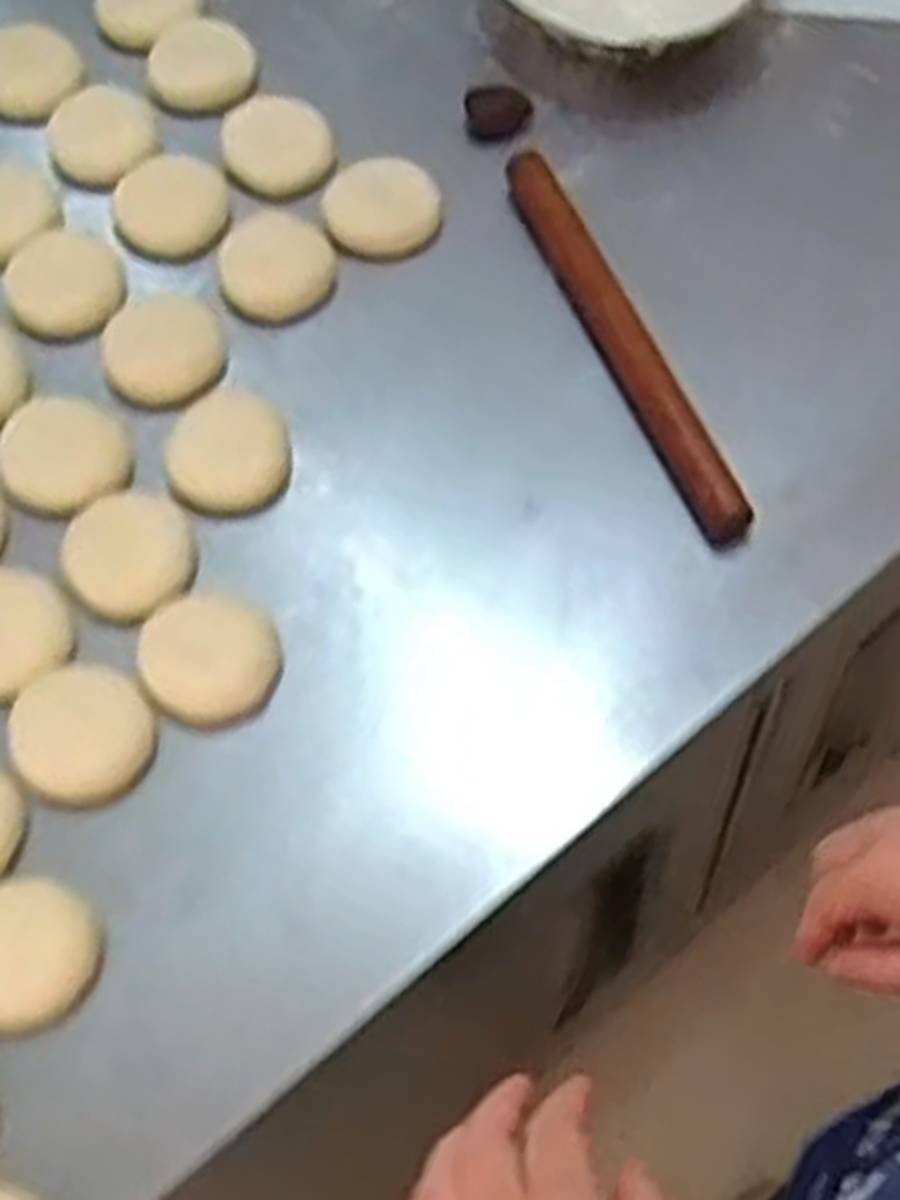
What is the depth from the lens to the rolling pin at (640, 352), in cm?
80.1
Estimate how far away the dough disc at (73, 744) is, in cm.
68.8
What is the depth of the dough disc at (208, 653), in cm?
71.0
